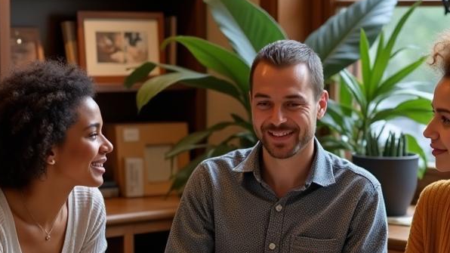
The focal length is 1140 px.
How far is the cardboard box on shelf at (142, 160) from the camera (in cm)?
430.9
